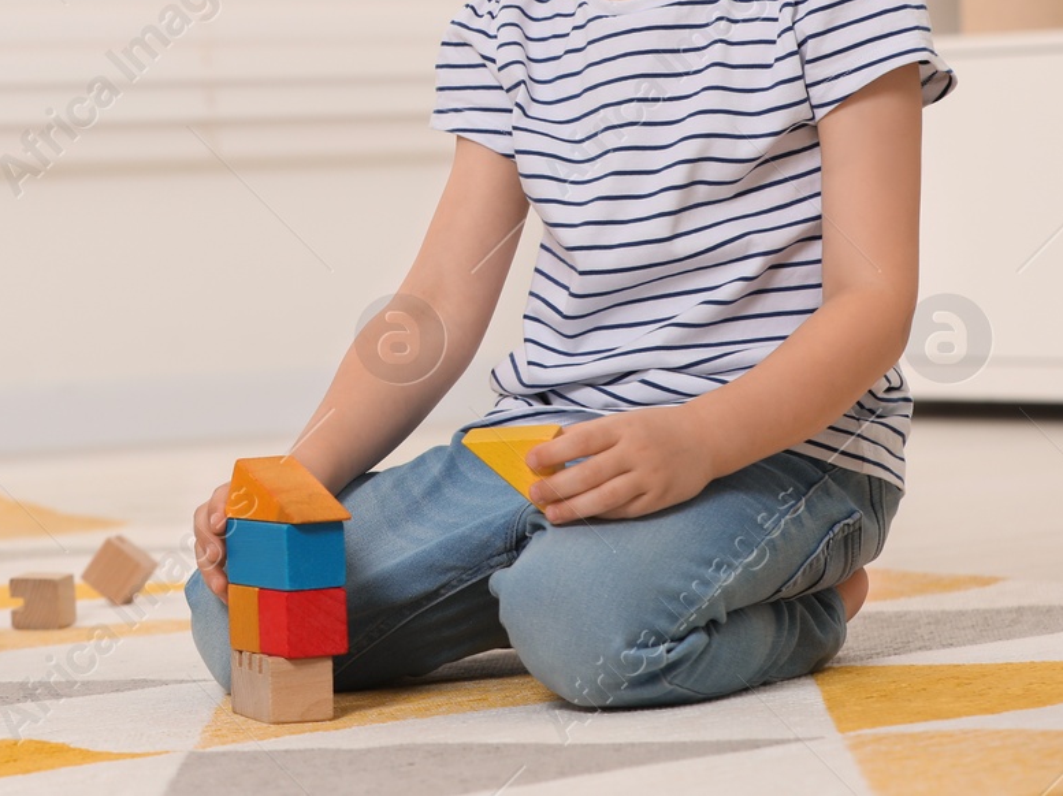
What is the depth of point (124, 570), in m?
3.19
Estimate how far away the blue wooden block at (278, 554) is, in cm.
275.3
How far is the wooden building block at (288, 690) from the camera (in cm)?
276.6
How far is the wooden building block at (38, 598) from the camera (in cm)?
309.5
